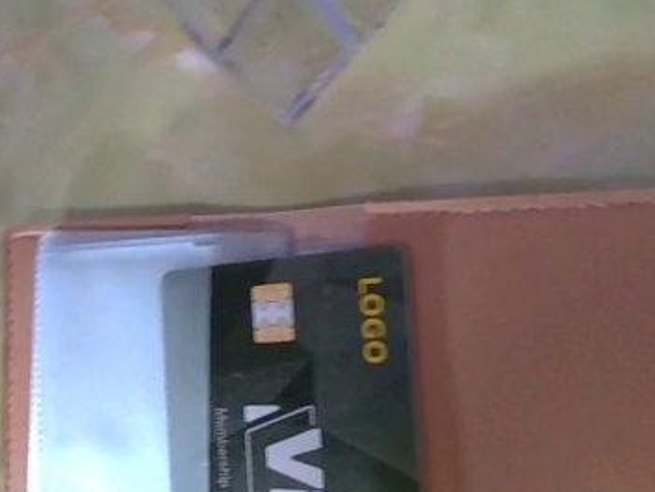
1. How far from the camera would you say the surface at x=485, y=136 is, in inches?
roughly 5.2 inches
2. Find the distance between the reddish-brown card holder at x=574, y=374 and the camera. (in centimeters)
roughly 12.2 centimeters
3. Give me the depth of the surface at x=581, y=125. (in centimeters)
roughly 12.5 centimeters
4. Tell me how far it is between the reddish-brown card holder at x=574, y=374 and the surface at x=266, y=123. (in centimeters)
roughly 8.1 centimeters
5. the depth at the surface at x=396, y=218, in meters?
roughly 0.140 meters
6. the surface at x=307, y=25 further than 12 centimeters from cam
yes
